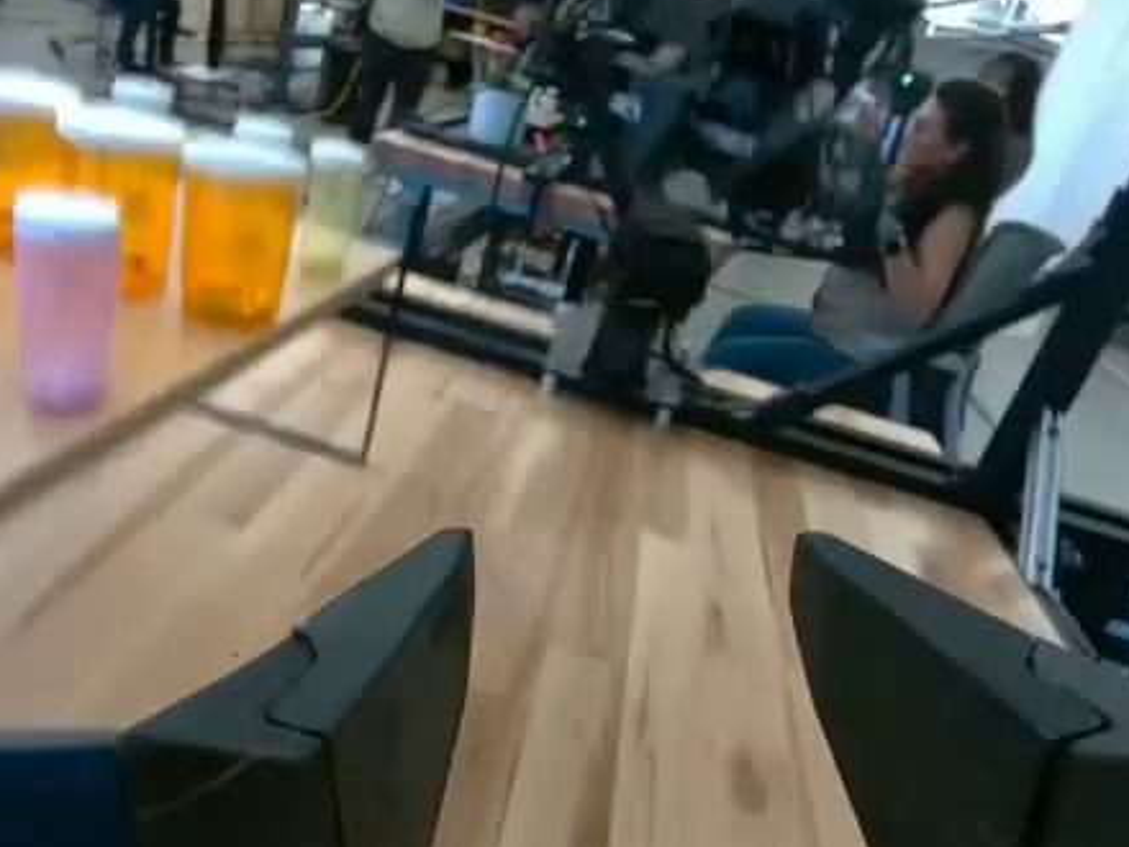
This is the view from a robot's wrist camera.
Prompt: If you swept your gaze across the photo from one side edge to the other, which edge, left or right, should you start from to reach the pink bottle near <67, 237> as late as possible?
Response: right

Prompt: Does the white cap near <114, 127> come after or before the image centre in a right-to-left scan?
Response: after

